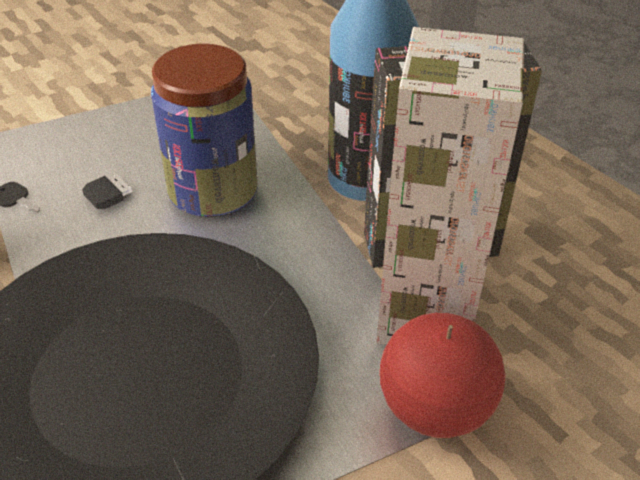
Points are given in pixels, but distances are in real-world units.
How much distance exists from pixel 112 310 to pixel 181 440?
12.6cm

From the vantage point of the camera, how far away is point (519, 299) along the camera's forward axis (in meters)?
0.585

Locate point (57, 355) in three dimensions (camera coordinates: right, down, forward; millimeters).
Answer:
(-181, 80, 537)

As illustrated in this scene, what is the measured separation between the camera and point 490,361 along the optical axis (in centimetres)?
46.2

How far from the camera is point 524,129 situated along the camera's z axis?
533mm

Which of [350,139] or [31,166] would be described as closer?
[350,139]

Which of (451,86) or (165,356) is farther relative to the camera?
(165,356)

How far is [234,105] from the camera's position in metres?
0.582

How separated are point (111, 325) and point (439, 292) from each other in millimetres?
234

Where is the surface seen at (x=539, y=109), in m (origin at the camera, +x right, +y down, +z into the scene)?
(0.648, -0.385, 2.297)

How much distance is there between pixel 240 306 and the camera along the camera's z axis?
564 millimetres

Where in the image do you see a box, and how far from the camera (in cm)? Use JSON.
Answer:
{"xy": [448, 172], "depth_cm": 43.8}

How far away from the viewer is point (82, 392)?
51.5cm

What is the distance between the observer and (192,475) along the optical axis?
46.3 cm

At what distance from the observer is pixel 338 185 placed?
66.9 centimetres

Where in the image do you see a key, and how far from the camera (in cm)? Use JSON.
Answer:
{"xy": [16, 196], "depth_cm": 66.1}

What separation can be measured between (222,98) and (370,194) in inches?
5.17

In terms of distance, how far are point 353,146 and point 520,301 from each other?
0.590ft

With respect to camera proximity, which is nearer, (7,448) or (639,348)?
(7,448)
